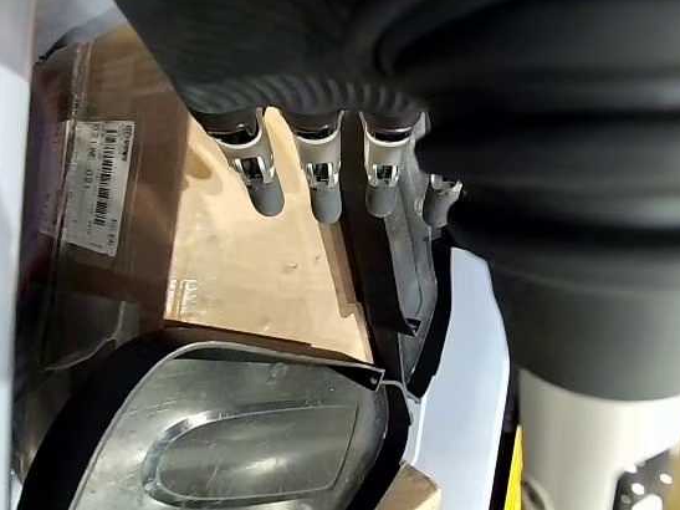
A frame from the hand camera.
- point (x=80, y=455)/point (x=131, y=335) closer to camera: point (x=80, y=455)
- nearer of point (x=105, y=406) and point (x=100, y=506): point (x=105, y=406)
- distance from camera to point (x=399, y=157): 16 cm
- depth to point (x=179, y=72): 8 cm
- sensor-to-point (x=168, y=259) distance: 19 cm
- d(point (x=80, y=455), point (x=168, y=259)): 9 cm
